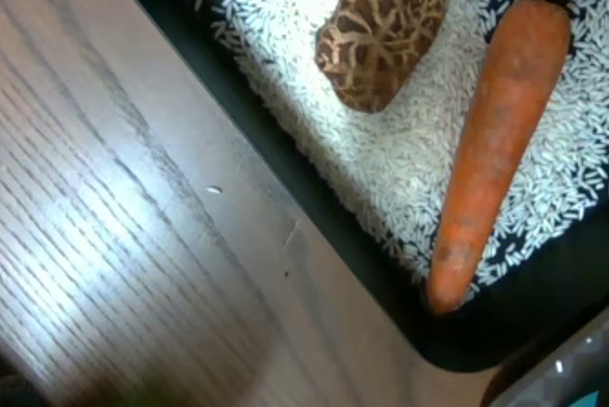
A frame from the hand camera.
breadth of the carrot:
2.4 cm.
the carrot len:
13.5 cm.
the black tray located at (529, 311)/the carrot closer to camera:
The carrot.
the carrot located at (529, 41) / the black tray located at (529, 311) distance:
11.7 cm.
